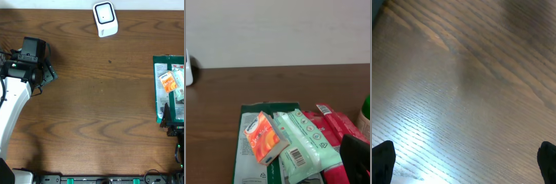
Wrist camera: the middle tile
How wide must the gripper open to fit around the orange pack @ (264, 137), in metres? I'd estimate 0.054 m.
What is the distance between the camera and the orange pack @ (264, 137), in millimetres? I'd say 254 mm.
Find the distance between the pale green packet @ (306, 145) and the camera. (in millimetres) That's 251 mm.
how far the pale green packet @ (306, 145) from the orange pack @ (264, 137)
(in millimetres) Around 65 mm.
